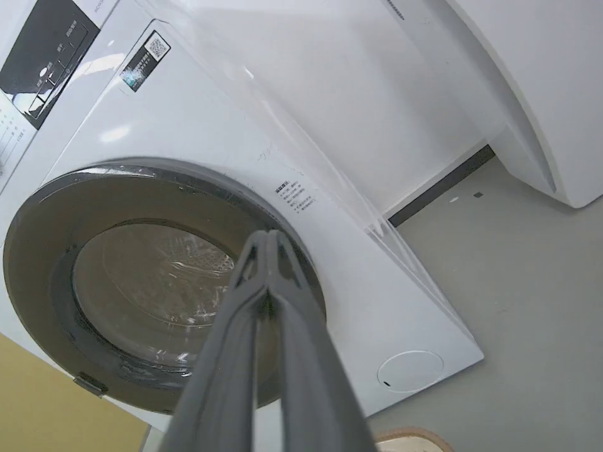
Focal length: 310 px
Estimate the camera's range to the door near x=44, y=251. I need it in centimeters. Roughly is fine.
Close to 39 centimeters.
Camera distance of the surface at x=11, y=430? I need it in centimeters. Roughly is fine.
It's 78 centimeters away.
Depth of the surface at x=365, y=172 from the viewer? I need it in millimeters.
The surface at x=365, y=172 sits about 935 millimeters away.
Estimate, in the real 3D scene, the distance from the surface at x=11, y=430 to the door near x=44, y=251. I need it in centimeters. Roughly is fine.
Around 86 centimeters, point to point.
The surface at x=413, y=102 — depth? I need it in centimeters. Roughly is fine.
It's about 85 centimeters away.
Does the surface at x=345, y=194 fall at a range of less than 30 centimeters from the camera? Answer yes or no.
No
